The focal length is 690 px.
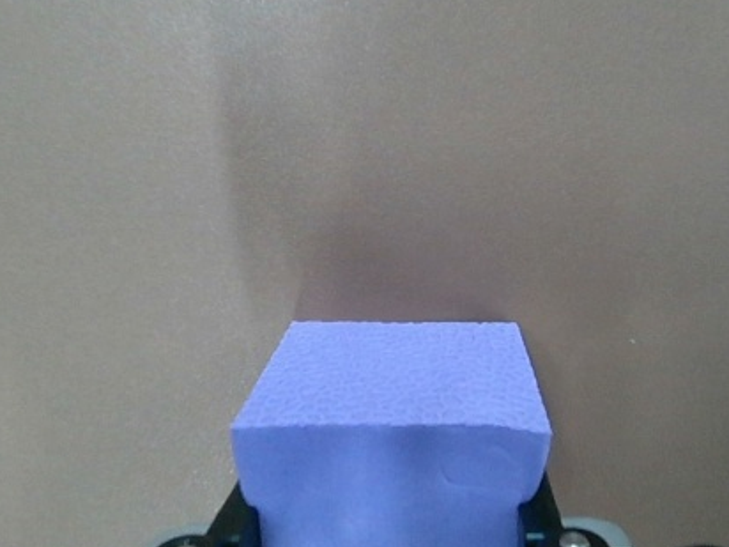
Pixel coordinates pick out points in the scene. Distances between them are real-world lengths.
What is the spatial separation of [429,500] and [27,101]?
0.457 ft

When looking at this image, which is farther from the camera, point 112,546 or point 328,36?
point 112,546

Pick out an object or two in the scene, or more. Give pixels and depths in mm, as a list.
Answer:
- purple cube (395,425): 128 mm

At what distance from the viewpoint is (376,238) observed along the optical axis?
18.1 cm

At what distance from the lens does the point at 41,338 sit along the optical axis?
19.5cm

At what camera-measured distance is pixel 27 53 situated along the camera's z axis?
0.582 ft

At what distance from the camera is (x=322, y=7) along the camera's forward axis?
168 mm

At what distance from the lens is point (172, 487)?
20.2 centimetres

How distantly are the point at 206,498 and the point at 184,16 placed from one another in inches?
5.14

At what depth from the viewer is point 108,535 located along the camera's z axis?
0.208 meters

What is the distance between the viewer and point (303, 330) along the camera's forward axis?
0.178 meters

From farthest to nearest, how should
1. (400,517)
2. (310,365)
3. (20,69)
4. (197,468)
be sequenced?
(197,468) > (20,69) > (310,365) > (400,517)

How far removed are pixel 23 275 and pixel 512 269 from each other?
0.424ft

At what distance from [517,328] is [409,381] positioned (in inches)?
1.75

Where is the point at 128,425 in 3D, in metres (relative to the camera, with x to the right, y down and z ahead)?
(-0.064, 0.042, 0.199)

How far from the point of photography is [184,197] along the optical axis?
183 mm

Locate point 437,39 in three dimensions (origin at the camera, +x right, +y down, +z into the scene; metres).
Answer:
(0.018, -0.058, 0.167)

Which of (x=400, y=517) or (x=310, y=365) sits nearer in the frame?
(x=400, y=517)
